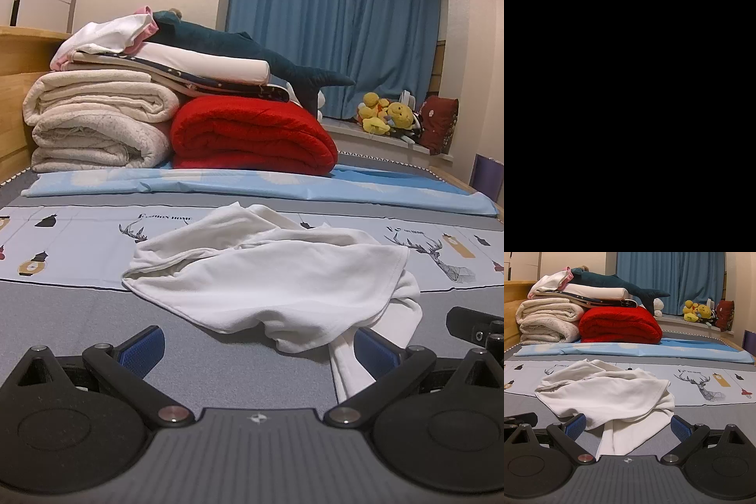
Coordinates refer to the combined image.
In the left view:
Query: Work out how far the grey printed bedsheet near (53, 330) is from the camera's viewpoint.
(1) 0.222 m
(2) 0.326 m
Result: (2) 0.326 m
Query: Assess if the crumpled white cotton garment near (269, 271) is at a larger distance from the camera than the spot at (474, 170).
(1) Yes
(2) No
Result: (2) No
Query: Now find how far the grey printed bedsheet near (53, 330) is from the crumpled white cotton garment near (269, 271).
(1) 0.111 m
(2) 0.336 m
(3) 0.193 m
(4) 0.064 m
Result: (2) 0.336 m
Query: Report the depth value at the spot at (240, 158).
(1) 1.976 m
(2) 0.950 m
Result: (2) 0.950 m
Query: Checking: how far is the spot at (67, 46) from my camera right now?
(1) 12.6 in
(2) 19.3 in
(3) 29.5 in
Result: (3) 29.5 in
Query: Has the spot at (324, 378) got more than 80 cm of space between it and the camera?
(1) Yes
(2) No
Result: (2) No
